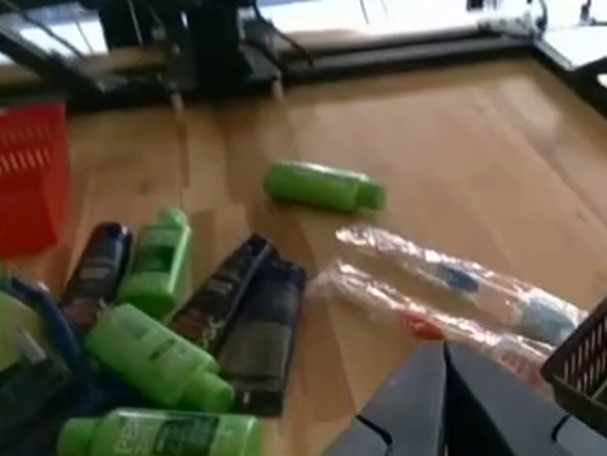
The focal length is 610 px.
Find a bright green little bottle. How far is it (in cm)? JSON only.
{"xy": [154, 286], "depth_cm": 38.8}
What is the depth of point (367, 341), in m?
0.379
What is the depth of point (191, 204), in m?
0.502
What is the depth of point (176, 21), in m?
0.641
